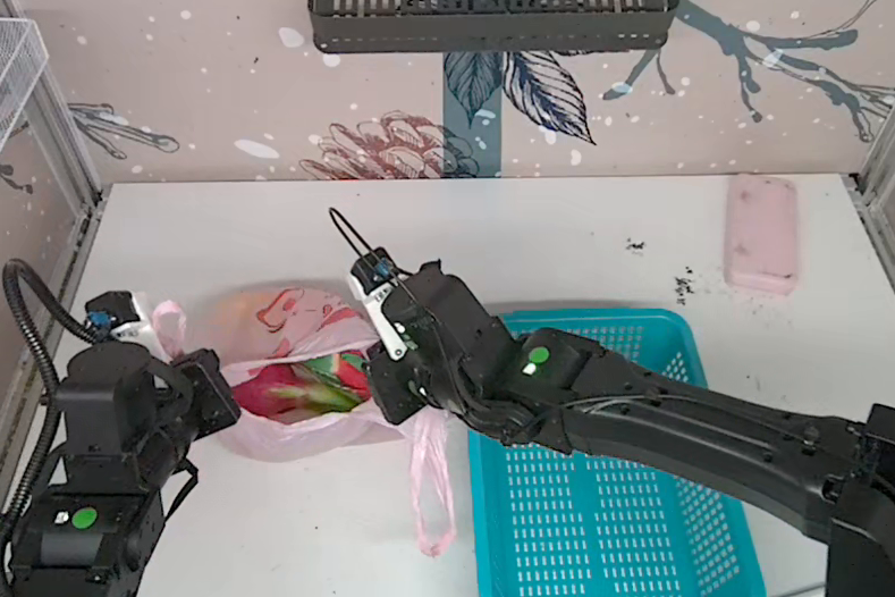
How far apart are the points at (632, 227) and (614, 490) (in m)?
0.418
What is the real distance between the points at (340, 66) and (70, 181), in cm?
45.2
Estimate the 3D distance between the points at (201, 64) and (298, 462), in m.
0.572
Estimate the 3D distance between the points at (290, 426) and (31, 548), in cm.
29.4
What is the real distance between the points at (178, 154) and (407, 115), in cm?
35.5
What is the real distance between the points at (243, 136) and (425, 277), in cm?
68.9
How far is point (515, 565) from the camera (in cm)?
87.5
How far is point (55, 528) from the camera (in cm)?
54.3
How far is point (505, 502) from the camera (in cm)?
91.6
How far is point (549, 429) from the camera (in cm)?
59.7
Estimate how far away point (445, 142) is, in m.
1.251
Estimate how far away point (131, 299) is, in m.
0.703
